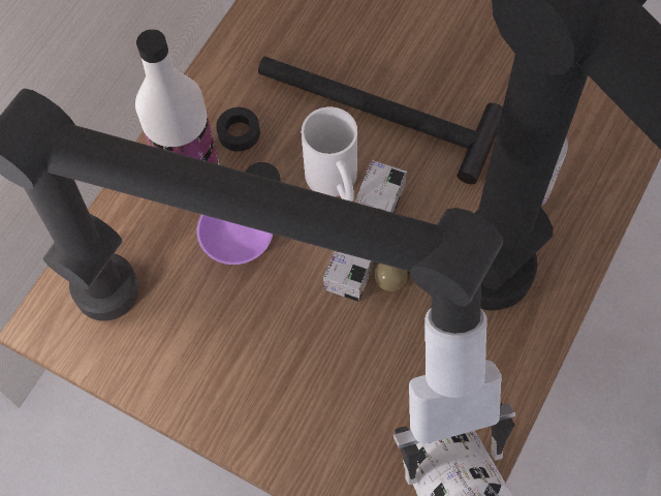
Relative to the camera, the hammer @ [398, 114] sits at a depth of 1.33 m.
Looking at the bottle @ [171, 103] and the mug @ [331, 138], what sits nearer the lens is the bottle.
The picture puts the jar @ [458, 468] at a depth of 1.05 m.
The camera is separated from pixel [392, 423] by 1.19 m.
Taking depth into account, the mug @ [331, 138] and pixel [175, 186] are 0.45 m apart.
